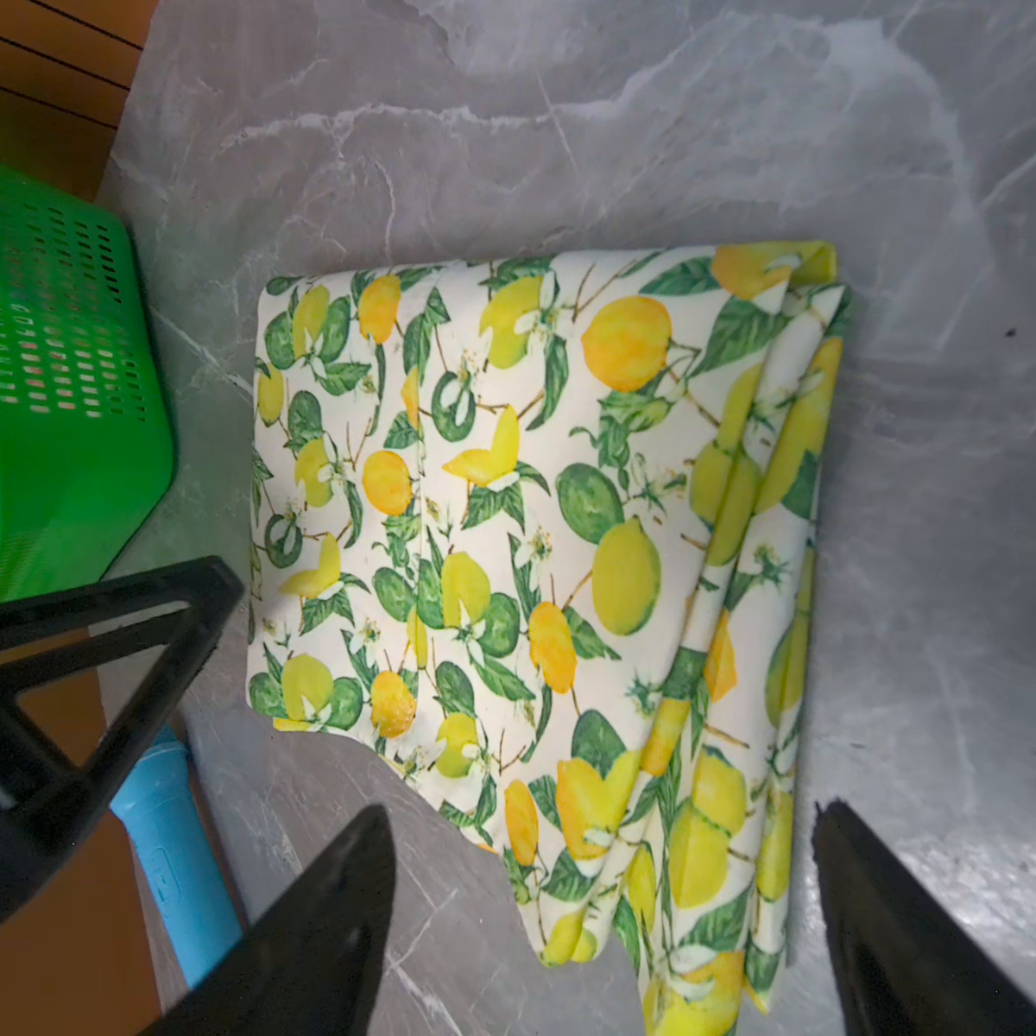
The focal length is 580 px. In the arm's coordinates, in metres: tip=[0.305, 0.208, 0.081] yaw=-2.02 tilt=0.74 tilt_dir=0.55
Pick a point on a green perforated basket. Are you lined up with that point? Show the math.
Green perforated basket: pixel (22, 347)
Spot straight below the gripper: (738, 727)
Error right in the picture ≈ -0.406 m
Error up in the picture ≈ 0.110 m
Picture right, in the arm's axes = (cos(yaw), sin(yaw)) = (cos(-2.02), sin(-2.02)) = (-0.434, -0.901)
Picture up, in the arm's axes = (-sin(yaw), cos(yaw)) = (0.901, -0.434)
Move = error right × picture right + error up × picture up = -0.406 × (-0.434, -0.901) + 0.110 × (0.901, -0.434) = (0.275, 0.318) m
New position = tip + move = (0.305, 0.208) + (0.275, 0.318) = (0.580, 0.526) m
Length of the move = √(0.275² + 0.318²) = 0.420 m
Lined up (within 0.02 m)? 0.420 ≥ 0.02, so no
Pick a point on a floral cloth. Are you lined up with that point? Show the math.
Floral cloth: pixel (540, 437)
Spot straight below the gripper: (738, 727)
Error right in the picture ≈ -0.055 m
Error up in the picture ≈ 0.063 m
Picture right, in the arm's axes = (cos(yaw), sin(yaw)) = (cos(-2.02), sin(-2.02)) = (-0.434, -0.901)
Picture up, in the arm's axes = (-sin(yaw), cos(yaw)) = (0.901, -0.434)
Move = error right × picture right + error up × picture up = -0.055 × (-0.434, -0.901) + 0.063 × (0.901, -0.434) = (0.081, 0.022) m
New position = tip + move = (0.305, 0.208) + (0.081, 0.022) = (0.386, 0.230) m
Length of the move = √(0.081² + 0.022²) = 0.084 m
Lined up (within 0.02 m)? 0.084 ≥ 0.02, so no
